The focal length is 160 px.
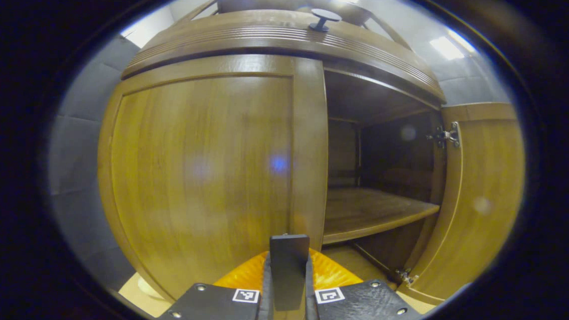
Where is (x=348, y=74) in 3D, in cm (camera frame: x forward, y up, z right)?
(17.6, 13.2, 8.6)

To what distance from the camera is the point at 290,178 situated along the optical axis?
15.1 cm

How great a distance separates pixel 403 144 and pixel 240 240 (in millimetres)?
435

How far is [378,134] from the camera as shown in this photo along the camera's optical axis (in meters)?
0.451

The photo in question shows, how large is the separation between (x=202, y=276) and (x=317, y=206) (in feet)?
0.591

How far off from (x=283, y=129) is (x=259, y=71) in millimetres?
79

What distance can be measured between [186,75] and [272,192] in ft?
0.573

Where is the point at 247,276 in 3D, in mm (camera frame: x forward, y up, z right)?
(84, -93, -27)

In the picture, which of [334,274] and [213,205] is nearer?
[334,274]

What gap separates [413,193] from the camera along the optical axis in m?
0.288

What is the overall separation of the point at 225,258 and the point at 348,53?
1.090 feet

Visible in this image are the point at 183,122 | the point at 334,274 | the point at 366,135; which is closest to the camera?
the point at 334,274

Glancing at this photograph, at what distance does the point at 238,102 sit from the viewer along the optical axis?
14.4cm

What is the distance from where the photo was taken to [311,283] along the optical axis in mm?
70

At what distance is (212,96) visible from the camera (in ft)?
0.453

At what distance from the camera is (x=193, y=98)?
134 mm

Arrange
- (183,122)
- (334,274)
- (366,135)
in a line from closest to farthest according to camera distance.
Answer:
(334,274) → (183,122) → (366,135)

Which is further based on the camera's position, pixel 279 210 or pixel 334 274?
pixel 279 210

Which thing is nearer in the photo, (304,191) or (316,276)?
(316,276)

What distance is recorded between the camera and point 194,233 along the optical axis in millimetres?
133

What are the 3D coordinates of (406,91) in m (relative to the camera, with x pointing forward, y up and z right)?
(0.186, 0.135, 0.203)

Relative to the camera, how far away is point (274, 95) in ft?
0.494

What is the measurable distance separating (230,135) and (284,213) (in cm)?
10.0
